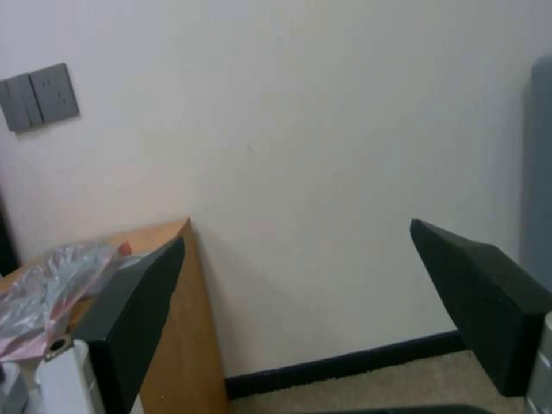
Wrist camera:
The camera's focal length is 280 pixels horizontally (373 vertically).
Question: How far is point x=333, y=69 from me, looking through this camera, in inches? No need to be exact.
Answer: 26 in, roughly.

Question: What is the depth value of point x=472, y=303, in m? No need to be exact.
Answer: 0.09 m, roughly.

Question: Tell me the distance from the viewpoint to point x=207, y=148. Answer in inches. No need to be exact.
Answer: The depth is 27 in.

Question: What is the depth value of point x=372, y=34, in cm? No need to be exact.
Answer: About 63 cm from the camera.

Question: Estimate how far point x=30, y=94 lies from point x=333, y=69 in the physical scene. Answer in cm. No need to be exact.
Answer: About 72 cm.

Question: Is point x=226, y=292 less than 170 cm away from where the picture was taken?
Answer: yes

